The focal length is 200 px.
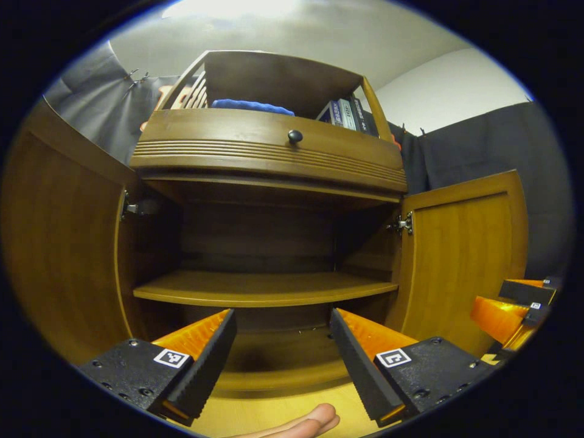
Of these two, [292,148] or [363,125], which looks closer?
[292,148]

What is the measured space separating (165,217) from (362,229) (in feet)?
1.687

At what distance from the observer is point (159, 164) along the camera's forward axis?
0.238m

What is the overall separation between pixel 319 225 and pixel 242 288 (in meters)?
0.363

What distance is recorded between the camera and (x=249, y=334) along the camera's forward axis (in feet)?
1.865

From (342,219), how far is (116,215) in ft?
1.944

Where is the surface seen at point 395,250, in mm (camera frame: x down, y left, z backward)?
(79, -228, -382)

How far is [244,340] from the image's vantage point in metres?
0.511

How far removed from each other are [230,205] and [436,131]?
1.301 meters

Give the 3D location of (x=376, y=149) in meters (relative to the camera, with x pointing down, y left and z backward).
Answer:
(-0.168, -0.183, -0.367)

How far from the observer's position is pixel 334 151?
330mm

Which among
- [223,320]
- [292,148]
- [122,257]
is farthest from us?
[292,148]

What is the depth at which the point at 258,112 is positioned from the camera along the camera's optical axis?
0.307 metres

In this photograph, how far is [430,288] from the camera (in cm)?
27.1

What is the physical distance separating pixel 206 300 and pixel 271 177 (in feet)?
0.789

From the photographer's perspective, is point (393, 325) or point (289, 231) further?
point (289, 231)

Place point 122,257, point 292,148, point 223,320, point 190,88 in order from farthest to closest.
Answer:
point 190,88 → point 292,148 → point 122,257 → point 223,320

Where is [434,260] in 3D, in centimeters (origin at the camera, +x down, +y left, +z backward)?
(8.4, -26.0, -27.6)

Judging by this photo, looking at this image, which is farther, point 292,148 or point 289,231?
point 289,231

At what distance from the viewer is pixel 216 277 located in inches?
17.48

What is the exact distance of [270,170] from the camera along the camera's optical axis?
0.943ft

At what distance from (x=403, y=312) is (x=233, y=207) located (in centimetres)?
56.3

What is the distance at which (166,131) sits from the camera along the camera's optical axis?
0.817 ft
